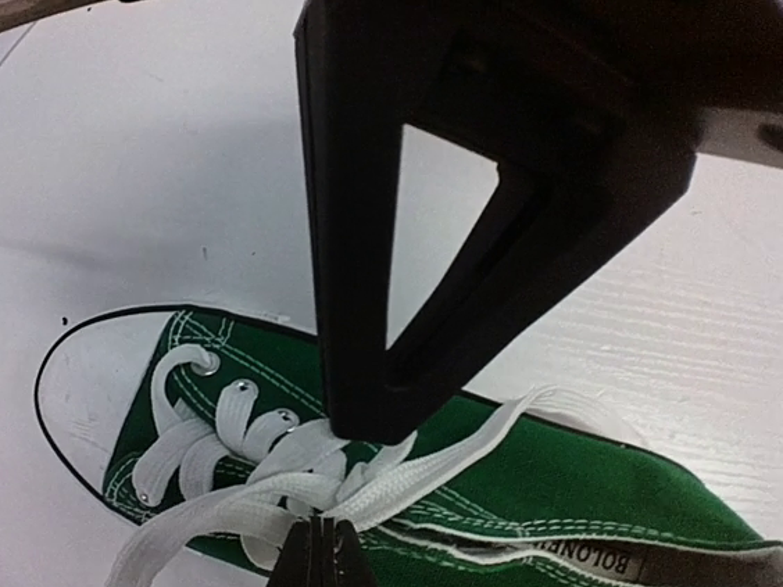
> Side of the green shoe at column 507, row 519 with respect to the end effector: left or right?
right
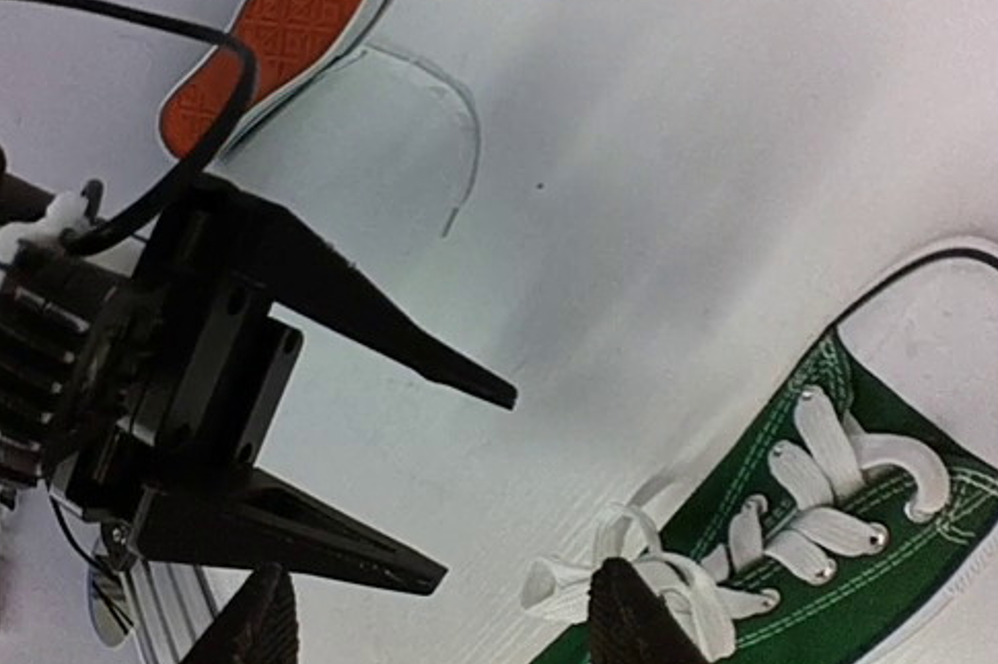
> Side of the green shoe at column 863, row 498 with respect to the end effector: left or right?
right
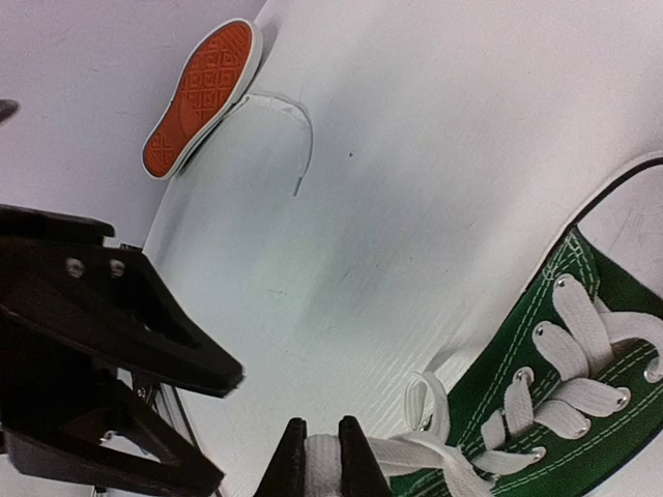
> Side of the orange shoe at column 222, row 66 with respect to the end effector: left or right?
left
